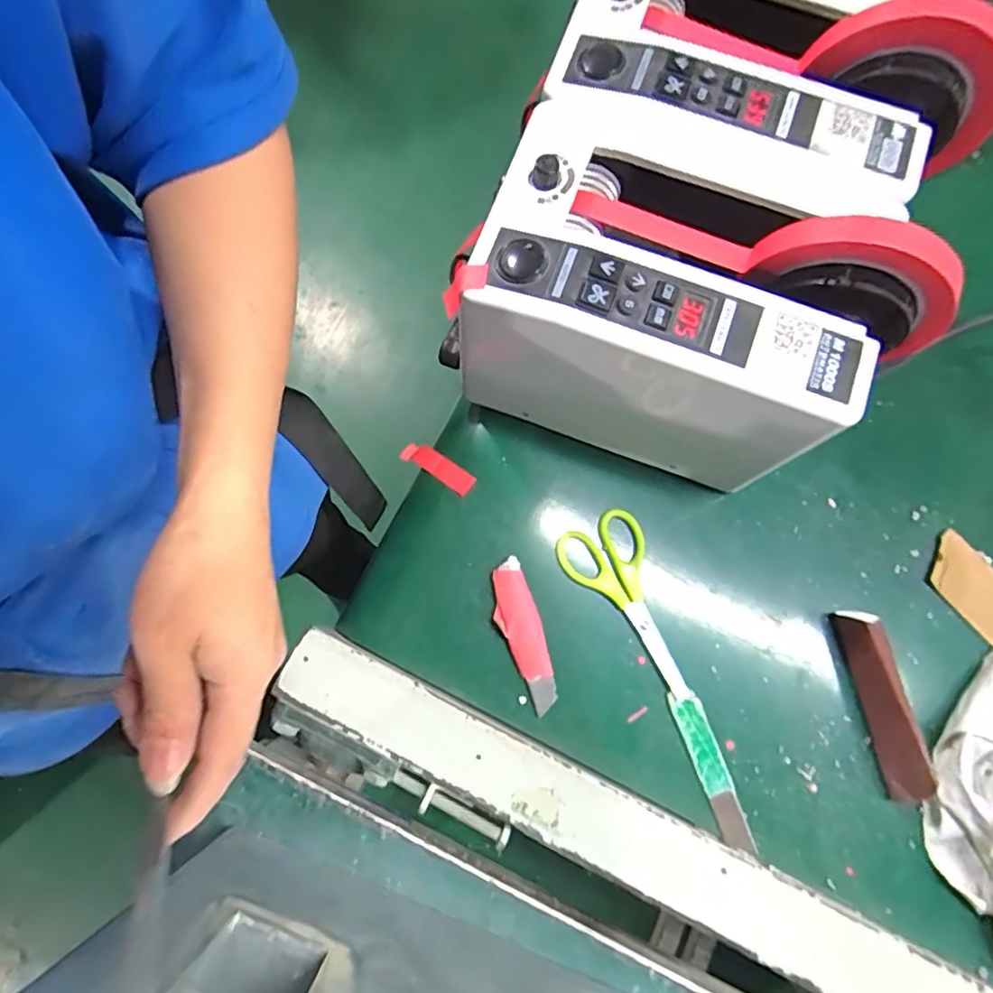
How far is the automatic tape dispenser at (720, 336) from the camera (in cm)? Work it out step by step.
Edges: (506, 175), (861, 418)
True span across the line of sight ≈ 26.4 cm
Span in the image = √((861 − 506)² + (418 − 175)²) = 430 px
Focal length ≈ 590 px
Depth = focal length × true span / span in the image = 590 × 26.4 / 430 = 36.2 cm
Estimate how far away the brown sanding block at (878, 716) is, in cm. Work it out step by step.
Edges: (853, 612), (917, 803)
True span across the line of sight ≈ 13.0 cm
Span in the image = √((917 − 853)² + (803 − 612)²) = 201 px
Depth = focal length × true span / span in the image = 590 × 13.0 / 201 = 38.2 cm
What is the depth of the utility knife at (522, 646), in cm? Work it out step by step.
Edges: (496, 568), (551, 707)
True span across the line of sight ≈ 10.0 cm
Span in the image = √((551 − 496)² + (707 − 568)²) = 149 px
Depth = focal length × true span / span in the image = 590 × 10.0 / 149 = 39.6 cm
